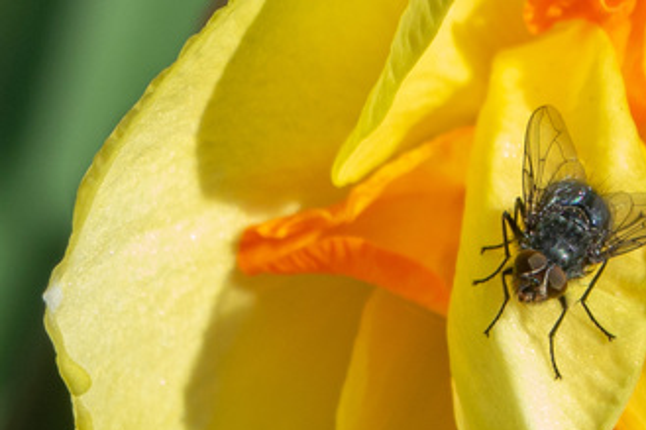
Looking at this photo, what's the depth of the black fly at <572, 222>? The depth is 4.2 in.
Work out how far the spot at pixel <448, 171> is from the black fly at <572, 222>. That's roughly 0.4 in.
What is the true 3D distance from the spot at pixel <266, 220> to the spot at pixel <53, 409>? It's about 0.5 in.
i need the depth for the spot at pixel <266, 220> 3.9 in.
From where this photo was taken, how far away is the spot at pixel <448, 171>? About 3.8 in from the camera.
Please report the distance between the lens and the spot at pixel <53, 409>. Roughly 3.8 in from the viewpoint.
If I'm looking through this camera, how far away is the spot at pixel <562, 57>? 3.8 in, roughly.
